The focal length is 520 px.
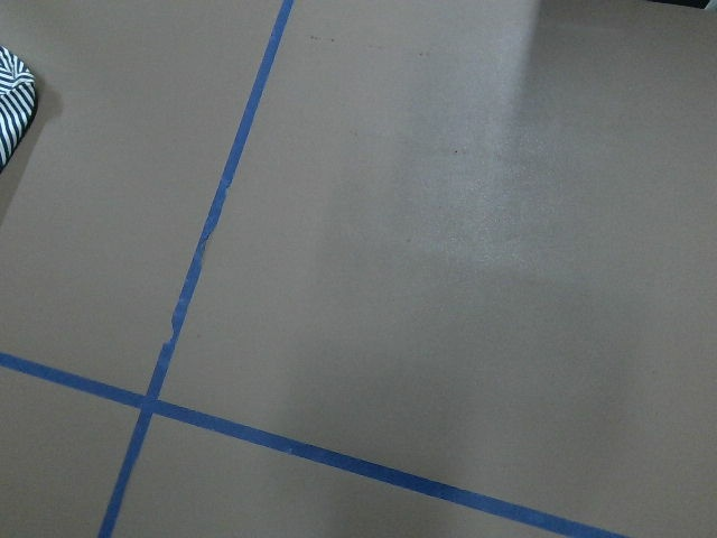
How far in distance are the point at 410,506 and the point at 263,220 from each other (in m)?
0.23

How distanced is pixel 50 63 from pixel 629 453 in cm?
56.9

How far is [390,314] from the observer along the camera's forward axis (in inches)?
14.99

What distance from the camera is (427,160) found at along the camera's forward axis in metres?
0.41

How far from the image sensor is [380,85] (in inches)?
16.76

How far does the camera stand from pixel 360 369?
37.4 centimetres

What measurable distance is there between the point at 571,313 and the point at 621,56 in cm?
21.0

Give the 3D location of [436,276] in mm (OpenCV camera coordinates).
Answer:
(57, 7, 383)

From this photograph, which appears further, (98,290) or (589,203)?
(98,290)

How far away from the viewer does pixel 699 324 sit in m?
0.35

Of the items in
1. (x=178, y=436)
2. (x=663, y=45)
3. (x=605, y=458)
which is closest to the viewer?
(x=605, y=458)

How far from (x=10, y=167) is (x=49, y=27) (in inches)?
5.58

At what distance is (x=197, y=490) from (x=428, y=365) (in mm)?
186

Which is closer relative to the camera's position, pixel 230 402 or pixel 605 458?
pixel 605 458

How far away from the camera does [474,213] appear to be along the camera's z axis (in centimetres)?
39.1

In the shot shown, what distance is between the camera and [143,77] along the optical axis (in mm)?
455

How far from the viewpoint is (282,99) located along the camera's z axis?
1.421ft

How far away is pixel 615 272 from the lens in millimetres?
369

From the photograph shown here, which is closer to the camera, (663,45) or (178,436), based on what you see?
(178,436)

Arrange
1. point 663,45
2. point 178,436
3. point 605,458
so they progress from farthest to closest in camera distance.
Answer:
point 663,45 > point 178,436 > point 605,458

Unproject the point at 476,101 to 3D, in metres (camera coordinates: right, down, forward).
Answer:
(0.093, -0.132, 0.412)

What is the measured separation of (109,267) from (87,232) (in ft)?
0.12

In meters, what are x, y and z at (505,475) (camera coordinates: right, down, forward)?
(0.098, 0.139, 0.347)
